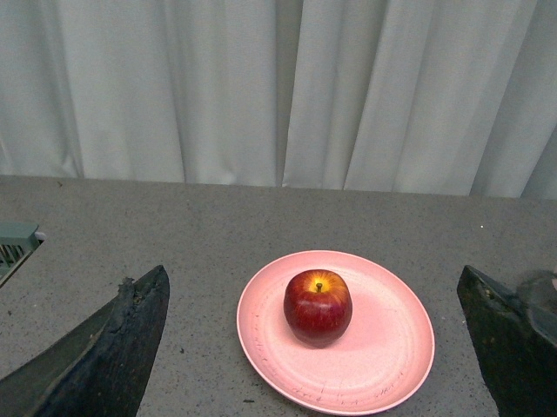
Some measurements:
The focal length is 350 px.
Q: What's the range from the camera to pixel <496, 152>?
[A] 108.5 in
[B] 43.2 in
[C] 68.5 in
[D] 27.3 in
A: D
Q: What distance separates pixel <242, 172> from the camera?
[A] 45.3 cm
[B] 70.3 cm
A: B
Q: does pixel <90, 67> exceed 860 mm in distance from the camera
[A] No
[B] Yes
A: A
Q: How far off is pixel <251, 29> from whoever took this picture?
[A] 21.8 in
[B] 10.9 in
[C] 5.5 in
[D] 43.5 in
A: A
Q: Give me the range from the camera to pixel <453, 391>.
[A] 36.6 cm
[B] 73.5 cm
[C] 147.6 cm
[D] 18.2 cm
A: A
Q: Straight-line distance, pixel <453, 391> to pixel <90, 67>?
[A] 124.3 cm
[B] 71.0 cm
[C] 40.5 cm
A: B
